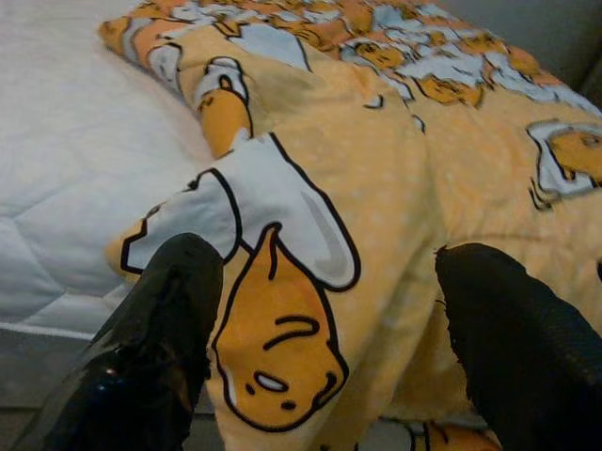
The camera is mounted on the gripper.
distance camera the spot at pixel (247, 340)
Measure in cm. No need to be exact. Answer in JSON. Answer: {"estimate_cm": 33}
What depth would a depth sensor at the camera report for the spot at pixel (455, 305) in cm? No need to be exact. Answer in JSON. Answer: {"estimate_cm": 10}
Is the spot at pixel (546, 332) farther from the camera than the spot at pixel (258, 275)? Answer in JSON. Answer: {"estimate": false}
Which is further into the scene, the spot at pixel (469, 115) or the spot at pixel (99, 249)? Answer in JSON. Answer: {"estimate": "spot at pixel (469, 115)"}
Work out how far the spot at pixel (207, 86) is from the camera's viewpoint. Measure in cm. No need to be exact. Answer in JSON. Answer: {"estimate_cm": 45}
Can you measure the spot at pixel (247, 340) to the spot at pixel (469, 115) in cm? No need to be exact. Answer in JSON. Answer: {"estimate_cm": 46}
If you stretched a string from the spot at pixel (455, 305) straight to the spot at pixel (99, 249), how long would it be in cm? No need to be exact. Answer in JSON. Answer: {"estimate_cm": 36}
